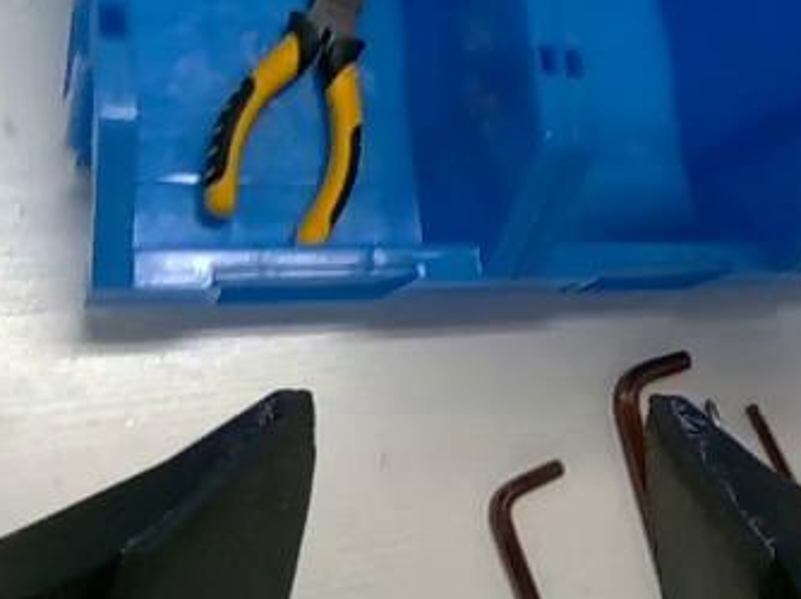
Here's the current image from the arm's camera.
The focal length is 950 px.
Suppose the image is mirrored so that its top and bottom trade places. Is the long hex key at (540, 478) then on the left or right side?
Right.
Is the claim 'the long hex key at (540, 478) is not on the left side of the photo' correct?
Yes.
